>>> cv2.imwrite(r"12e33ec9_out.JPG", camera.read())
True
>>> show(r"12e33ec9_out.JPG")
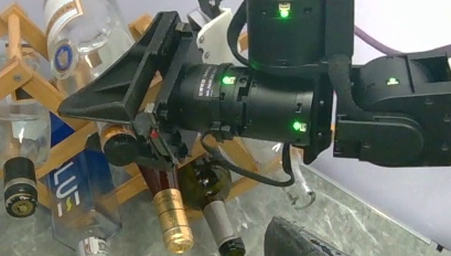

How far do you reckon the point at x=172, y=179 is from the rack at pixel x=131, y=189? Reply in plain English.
Taking depth into account, the point at x=172, y=179 and the rack at pixel x=131, y=189 are 9.9 centimetres apart.
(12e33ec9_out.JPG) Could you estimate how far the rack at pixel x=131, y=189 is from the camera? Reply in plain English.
In camera coordinates, the rack at pixel x=131, y=189 has a depth of 57.4 centimetres.
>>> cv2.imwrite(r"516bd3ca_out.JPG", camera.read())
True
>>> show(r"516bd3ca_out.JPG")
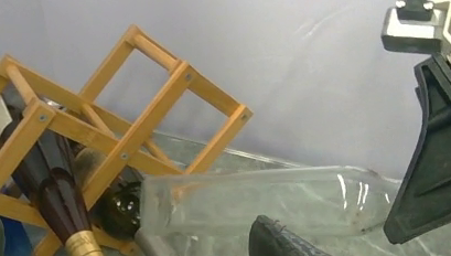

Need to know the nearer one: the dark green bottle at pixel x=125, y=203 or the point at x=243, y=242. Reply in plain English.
Of the dark green bottle at pixel x=125, y=203 and the point at x=243, y=242, nearest the camera position is the dark green bottle at pixel x=125, y=203.
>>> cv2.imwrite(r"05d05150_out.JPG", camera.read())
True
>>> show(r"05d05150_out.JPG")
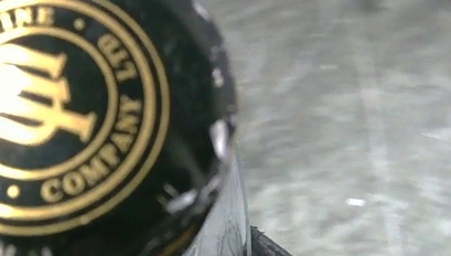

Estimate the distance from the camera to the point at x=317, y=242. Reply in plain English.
The camera sees the point at x=317, y=242 at a depth of 40.6 centimetres.
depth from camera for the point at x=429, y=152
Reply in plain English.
The z-distance from the camera to the point at x=429, y=152 is 45.3 centimetres.
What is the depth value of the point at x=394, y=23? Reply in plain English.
The estimated depth of the point at x=394, y=23 from the camera is 50.6 centimetres.
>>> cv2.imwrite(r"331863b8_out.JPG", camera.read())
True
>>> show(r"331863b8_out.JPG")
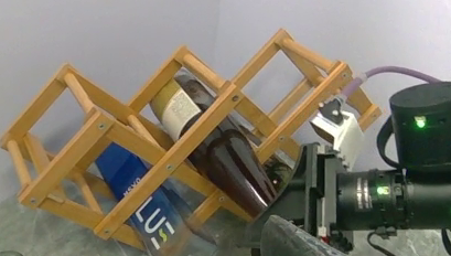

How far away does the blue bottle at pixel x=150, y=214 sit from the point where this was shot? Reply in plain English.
The distance between the lens and the blue bottle at pixel x=150, y=214 is 54.9 centimetres.
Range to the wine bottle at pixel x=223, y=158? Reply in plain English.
The range from the camera to the wine bottle at pixel x=223, y=158 is 55.9 centimetres.
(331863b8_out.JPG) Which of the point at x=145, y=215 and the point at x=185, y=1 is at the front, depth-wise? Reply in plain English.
In the comparison between the point at x=145, y=215 and the point at x=185, y=1, the closer to the camera is the point at x=145, y=215.
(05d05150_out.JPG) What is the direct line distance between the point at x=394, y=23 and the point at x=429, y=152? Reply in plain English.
Measured point to point, the point at x=394, y=23 and the point at x=429, y=152 are 13.5 centimetres apart.
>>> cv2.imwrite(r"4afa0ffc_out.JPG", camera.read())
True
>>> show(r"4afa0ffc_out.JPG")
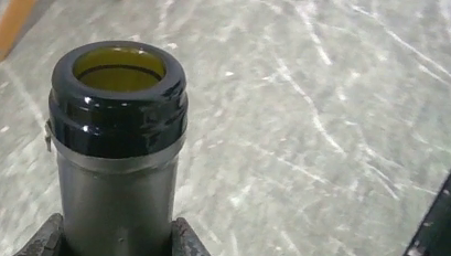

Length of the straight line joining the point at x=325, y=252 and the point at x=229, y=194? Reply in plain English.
The distance separating the point at x=325, y=252 and the point at x=229, y=194 is roughly 8.9 centimetres.
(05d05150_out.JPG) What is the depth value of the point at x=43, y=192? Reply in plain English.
The scene depth at the point at x=43, y=192 is 6.2 centimetres.
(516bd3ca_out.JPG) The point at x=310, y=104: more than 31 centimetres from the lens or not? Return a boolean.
true
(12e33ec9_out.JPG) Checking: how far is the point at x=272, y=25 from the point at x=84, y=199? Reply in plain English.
The distance of the point at x=272, y=25 from the point at x=84, y=199 is about 28.2 centimetres.
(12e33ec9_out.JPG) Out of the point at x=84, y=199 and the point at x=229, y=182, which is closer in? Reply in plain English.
Between the point at x=84, y=199 and the point at x=229, y=182, the one more in the foreground is the point at x=84, y=199.
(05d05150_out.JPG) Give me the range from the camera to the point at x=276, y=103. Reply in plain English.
The camera sees the point at x=276, y=103 at a depth of 45.3 centimetres.
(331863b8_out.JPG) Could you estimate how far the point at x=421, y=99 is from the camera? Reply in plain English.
The z-distance from the camera to the point at x=421, y=99 is 41.9 centimetres.
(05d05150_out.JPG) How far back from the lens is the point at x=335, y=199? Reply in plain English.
The range from the camera to the point at x=335, y=199 is 42.3 centimetres.
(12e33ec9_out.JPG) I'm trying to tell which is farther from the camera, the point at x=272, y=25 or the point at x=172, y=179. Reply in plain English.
Of the point at x=272, y=25 and the point at x=172, y=179, the one sitting further away is the point at x=172, y=179.
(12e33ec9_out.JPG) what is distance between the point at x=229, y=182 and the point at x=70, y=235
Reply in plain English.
The distance separating the point at x=229, y=182 and the point at x=70, y=235 is roughly 21.1 centimetres.
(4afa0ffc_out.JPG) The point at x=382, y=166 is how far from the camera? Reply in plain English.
The point at x=382, y=166 is at a depth of 43.6 centimetres.
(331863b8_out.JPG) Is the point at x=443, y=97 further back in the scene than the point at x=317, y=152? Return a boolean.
false
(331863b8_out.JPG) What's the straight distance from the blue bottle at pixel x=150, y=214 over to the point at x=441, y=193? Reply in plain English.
Taking depth into account, the blue bottle at pixel x=150, y=214 and the point at x=441, y=193 are 29.6 centimetres apart.
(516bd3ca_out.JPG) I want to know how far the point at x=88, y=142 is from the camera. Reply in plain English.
The estimated depth of the point at x=88, y=142 from the camera is 46.3 centimetres.
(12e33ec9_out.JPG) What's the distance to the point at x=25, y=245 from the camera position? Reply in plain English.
The range from the camera to the point at x=25, y=245 is 53.4 centimetres.
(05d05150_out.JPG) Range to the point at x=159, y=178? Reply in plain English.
From the lens, the point at x=159, y=178 is about 6.6 centimetres away.
